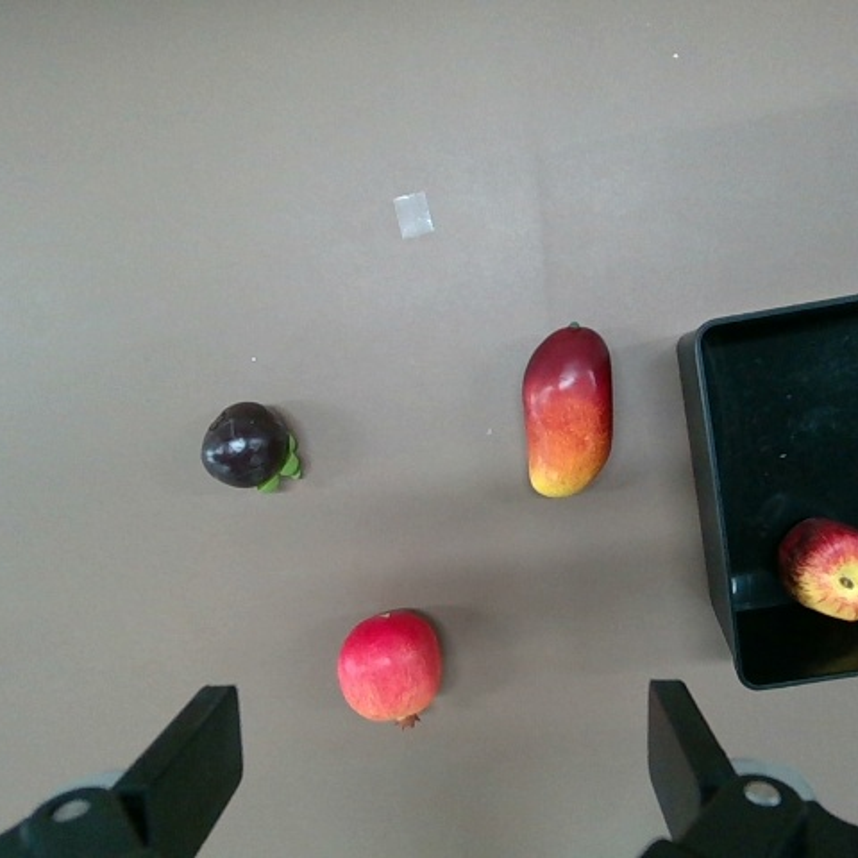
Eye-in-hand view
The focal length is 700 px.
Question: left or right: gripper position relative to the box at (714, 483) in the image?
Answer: Left.

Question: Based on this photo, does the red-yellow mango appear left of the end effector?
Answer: No.

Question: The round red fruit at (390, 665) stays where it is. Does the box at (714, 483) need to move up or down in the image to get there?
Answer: Down.

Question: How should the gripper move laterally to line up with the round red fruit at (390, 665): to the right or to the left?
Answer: Left.

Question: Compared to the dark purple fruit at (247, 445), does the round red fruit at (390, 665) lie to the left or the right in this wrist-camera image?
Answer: Right.

